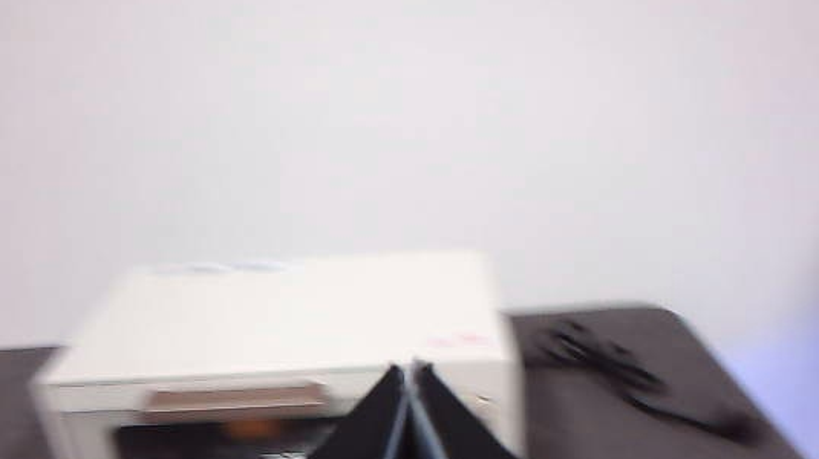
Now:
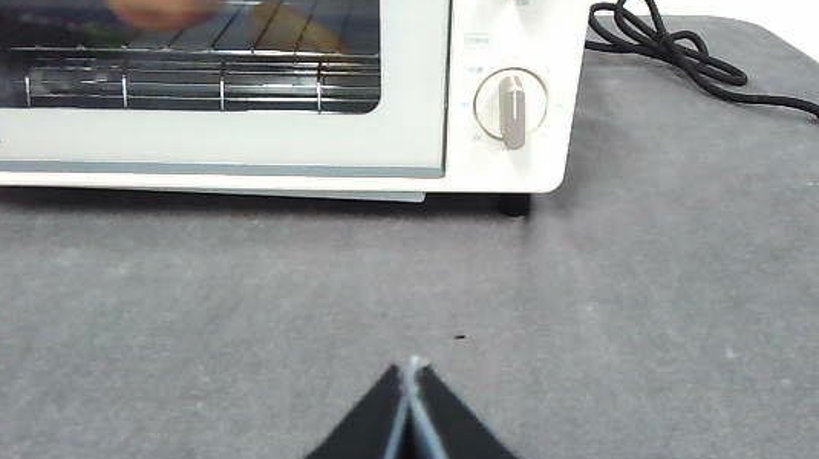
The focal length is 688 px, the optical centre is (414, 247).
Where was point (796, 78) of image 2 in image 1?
[707, 384]
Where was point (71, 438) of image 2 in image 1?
out of view
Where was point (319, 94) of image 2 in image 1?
out of view
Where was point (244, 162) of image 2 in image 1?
out of view
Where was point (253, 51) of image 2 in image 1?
hidden
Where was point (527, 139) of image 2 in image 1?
out of view
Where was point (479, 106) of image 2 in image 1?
out of view
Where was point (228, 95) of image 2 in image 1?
out of view
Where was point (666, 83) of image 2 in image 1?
[605, 394]
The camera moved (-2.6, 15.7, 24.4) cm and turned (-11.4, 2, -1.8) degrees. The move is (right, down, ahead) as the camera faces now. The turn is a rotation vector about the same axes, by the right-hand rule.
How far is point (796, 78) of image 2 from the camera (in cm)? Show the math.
Same point in image 1: (707, 384)
Lens distortion: small
Corrected for the turn = (707, 384) rotated by (11.4, -2, 1.8) degrees = (671, 253)
Shift in y = 253 - 78 = 175 px
Pixels from centre = 253 - 247 = 6 px
Depth = (focal length * move down - pixels from centre * move ahead) / shift = (688 * 15.7 - 6 * 24.4) / 175 = (10801.6 - 146.4) / 175 = 10655.2 / 175 = 60.9 cm
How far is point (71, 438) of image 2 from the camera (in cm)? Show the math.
Same point in image 1: out of view, so can't triangulate
Depth by eye ≈ 26.4 cm
